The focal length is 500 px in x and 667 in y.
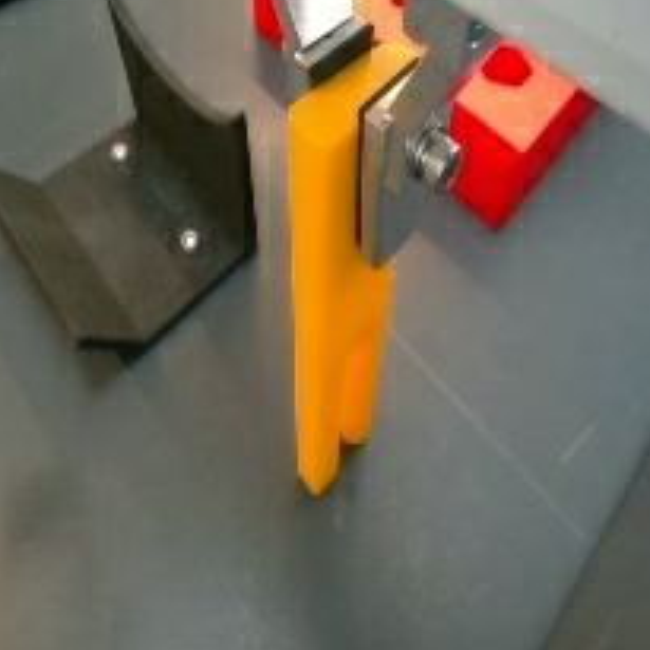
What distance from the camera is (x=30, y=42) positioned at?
375mm

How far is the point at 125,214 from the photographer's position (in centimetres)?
29.5

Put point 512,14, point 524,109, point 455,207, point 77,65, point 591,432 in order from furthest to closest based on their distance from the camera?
point 77,65
point 455,207
point 524,109
point 591,432
point 512,14

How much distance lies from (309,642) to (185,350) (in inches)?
4.94

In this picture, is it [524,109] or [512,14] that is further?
[524,109]

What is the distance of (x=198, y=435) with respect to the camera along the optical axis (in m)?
0.245

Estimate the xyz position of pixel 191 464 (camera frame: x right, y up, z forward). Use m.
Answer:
(-0.064, -0.050, 0.240)

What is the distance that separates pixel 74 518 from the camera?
0.747 ft

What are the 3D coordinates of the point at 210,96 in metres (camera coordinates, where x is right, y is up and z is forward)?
(-0.082, 0.123, 0.353)

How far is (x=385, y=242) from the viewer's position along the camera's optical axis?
14.1 centimetres

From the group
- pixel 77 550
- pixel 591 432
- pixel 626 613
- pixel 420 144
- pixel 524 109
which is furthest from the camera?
pixel 524 109

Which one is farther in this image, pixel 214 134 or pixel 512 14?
pixel 214 134

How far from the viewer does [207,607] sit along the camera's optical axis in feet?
0.700

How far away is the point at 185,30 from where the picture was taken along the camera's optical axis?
1.266ft

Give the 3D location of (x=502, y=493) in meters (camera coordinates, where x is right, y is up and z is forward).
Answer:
(0.085, -0.060, 0.236)

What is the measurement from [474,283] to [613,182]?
0.415 feet

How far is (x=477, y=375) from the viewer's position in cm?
26.3

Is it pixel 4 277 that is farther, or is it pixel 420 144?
pixel 4 277

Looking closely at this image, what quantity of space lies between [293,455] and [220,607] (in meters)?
0.059

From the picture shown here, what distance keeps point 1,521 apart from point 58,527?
0.026 m

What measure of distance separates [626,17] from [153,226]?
27.0 cm

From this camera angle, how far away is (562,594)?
21.8 centimetres

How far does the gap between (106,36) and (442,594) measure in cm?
37.6
